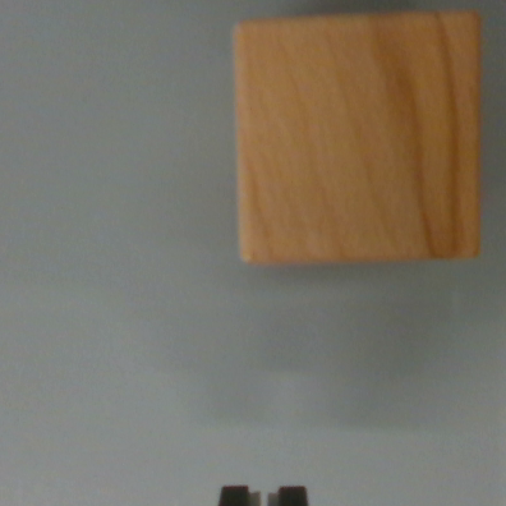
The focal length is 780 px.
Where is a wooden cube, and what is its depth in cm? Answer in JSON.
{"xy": [358, 105], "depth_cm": 14.0}
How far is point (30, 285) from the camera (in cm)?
18.6
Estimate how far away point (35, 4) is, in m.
0.179
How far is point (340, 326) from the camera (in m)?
0.187
